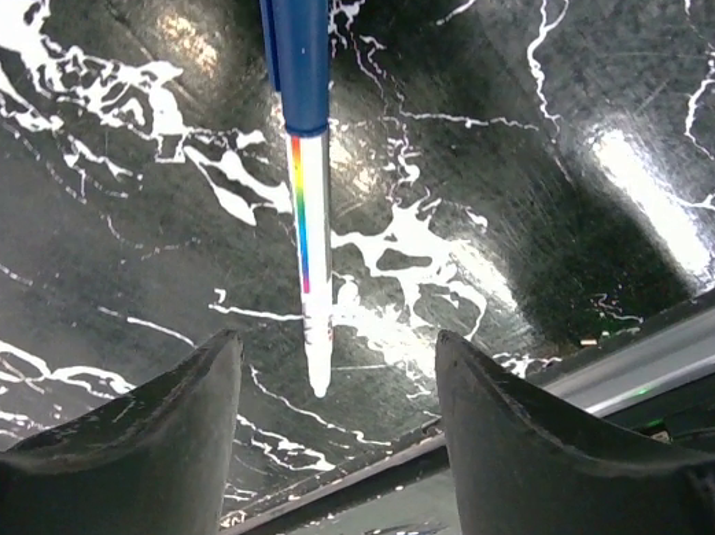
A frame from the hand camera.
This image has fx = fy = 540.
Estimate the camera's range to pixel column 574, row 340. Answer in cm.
20.7 cm
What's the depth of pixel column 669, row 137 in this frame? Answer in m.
0.145 m
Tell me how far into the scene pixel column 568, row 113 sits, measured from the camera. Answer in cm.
13.9 cm
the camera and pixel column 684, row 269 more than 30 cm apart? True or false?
false
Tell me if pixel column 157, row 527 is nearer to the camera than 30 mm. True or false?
false
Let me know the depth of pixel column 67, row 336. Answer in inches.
7.8 in
